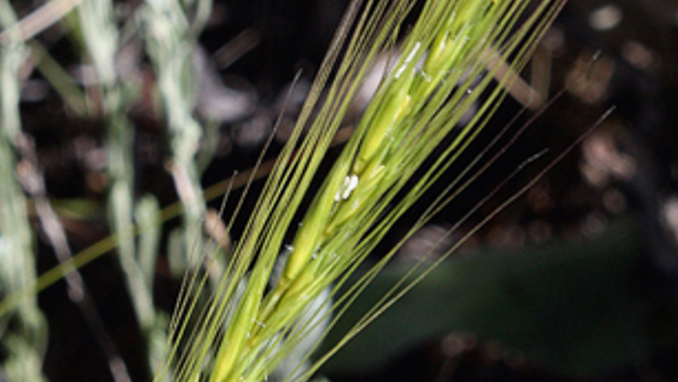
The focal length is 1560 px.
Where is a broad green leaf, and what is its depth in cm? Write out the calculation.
Position in the image: (528, 305)
Opposite edges: (343, 319), (665, 296)
Apparent span = √((665 − 343)² + (319 − 296)²) = 323 px
True span ≈ 4.5 cm
Distance = focal length × true span ÷ apparent span = 1560 × 4.5 ÷ 323 = 21.7 cm
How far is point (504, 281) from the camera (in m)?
0.218
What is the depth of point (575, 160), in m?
0.242
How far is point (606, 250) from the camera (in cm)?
22.3
